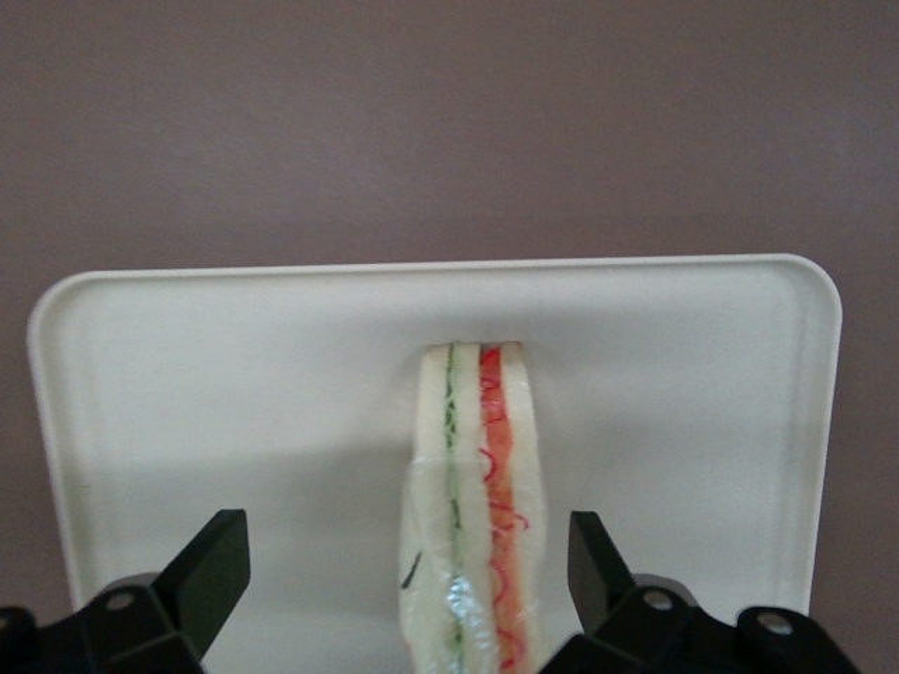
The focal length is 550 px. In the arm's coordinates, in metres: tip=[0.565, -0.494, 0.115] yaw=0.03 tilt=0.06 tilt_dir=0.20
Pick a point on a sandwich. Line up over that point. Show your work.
Sandwich: pixel (472, 506)
Going straight down, the gripper lands at: (414, 441)
Gap right in the picture ≈ 0.022 m
Gap up in the picture ≈ -0.021 m
Picture right, in the arm's axes = (cos(yaw), sin(yaw)) = (cos(0.03), sin(0.03)) = (1.000, 0.030)
Picture up, in the arm's axes = (-sin(yaw), cos(yaw)) = (-0.030, 1.000)
Move = gap right · picture right + gap up · picture up = 0.022 · (1.000, 0.030) + (-0.021) · (-0.030, 1.000) = (0.023, -0.020) m
Target = tip + move = (0.565, -0.494) + (0.023, -0.020) = (0.588, -0.514) m
Distance to move = √(0.023² + (-0.020)²) = 0.030 m
Lined up to begin with (within 0.02 m)? 0.030 ≥ 0.02, so no
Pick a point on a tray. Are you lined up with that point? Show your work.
Tray: pixel (212, 393)
Going straight down, the gripper lands at: (414, 441)
Gap right in the picture ≈ -0.098 m
Gap up in the picture ≈ 0.015 m
Picture right, in the arm's axes = (cos(yaw), sin(yaw)) = (cos(0.03), sin(0.03)) = (1.000, 0.030)
Picture up, in the arm's axes = (-sin(yaw), cos(yaw)) = (-0.030, 1.000)
Move = gap right · picture right + gap up · picture up = -0.098 · (1.000, 0.030) + 0.015 · (-0.030, 1.000) = (-0.098, 0.012) m
Target = tip + move = (0.565, -0.494) + (-0.098, 0.012) = (0.467, -0.482) m
Distance to move = √((-0.098)² + 0.012²) = 0.099 m
Lined up (within 0.02 m)? 0.099 ≥ 0.02, so no
